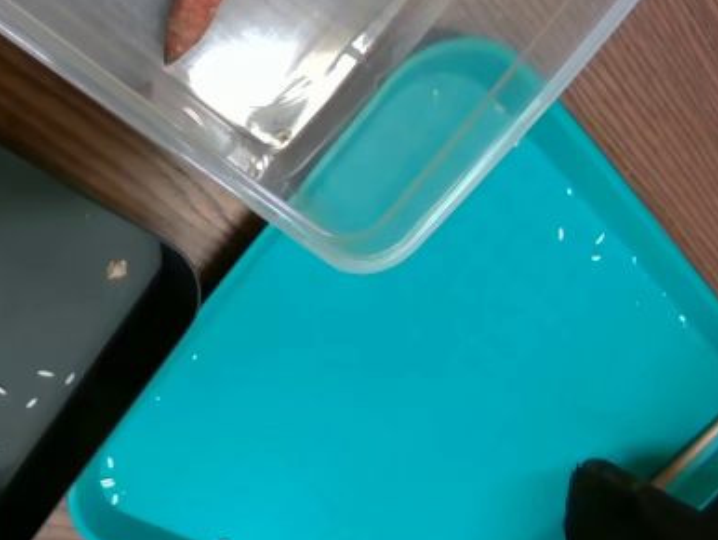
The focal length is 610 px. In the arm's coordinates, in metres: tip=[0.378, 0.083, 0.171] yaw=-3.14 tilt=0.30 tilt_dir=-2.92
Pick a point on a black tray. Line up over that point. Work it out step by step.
Black tray: at (41, 313)
Where the gripper would land: (157, 192)
Offset right in the image: about -0.051 m
Offset up in the image: about -0.048 m
Image right, in the arm's axes = (cos(yaw), sin(yaw)) = (cos(-3.14), sin(-3.14)) = (-1.000, -0.002)
Image up, in the arm's axes = (-sin(yaw), cos(yaw)) = (0.002, -1.000)
Move = offset right * image right + offset up * image up = -0.051 * (-1.000, -0.002) + (-0.048) * (0.002, -1.000) = (0.051, 0.048) m
Goal = tip + move = (0.378, 0.083) + (0.051, 0.048) = (0.429, 0.131) m
Distance to move = sqrt(0.051^2 + 0.048^2) = 0.070 m
Lined up before the move (within 0.02 m)? 0.070 >= 0.02, so no
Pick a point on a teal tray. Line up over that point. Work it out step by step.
Teal tray: at (367, 418)
Where the gripper would land: (157, 192)
Offset right in the image: about 0.105 m
Offset up in the image: about -0.133 m
Image right, in the arm's axes = (cos(yaw), sin(yaw)) = (cos(-3.14), sin(-3.14)) = (-1.000, -0.002)
Image up, in the arm's axes = (-sin(yaw), cos(yaw)) = (0.002, -1.000)
Move = offset right * image right + offset up * image up = 0.105 * (-1.000, -0.002) + (-0.133) * (0.002, -1.000) = (-0.105, 0.133) m
Goal = tip + move = (0.378, 0.083) + (-0.105, 0.133) = (0.273, 0.216) m
Distance to move = sqrt((-0.105)^2 + 0.133^2) = 0.169 m
Lined up before the move (within 0.02 m)? 0.169 >= 0.02, so no
